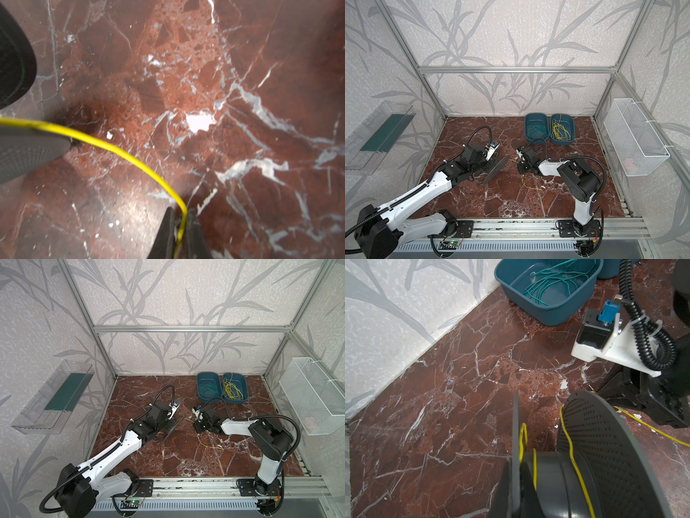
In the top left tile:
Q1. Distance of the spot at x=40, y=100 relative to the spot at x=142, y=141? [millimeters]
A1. About 134 mm.

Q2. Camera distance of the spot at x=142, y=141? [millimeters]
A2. About 118 mm from the camera.

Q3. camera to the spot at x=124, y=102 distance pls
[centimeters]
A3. I'd estimate 13.0 cm.

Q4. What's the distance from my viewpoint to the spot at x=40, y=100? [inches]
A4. Close to 6.5 in.

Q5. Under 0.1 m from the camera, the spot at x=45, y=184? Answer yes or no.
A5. no

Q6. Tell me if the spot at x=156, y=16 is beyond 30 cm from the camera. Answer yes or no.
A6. no

